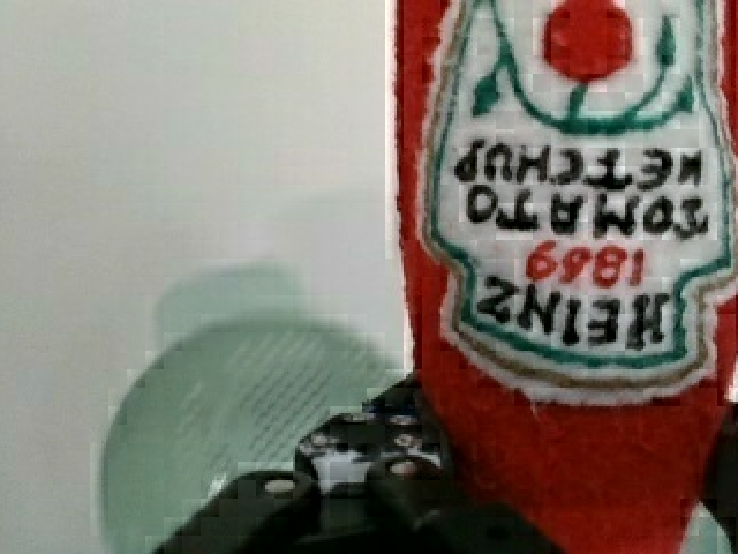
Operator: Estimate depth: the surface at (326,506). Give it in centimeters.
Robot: 10.8
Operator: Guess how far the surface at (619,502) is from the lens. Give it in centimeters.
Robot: 12.4
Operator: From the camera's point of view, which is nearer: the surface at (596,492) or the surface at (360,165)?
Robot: surface at (596,492)
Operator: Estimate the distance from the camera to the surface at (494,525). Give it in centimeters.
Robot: 8.5
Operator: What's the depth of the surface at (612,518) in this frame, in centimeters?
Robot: 12.5
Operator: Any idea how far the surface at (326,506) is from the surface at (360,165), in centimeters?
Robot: 32.3
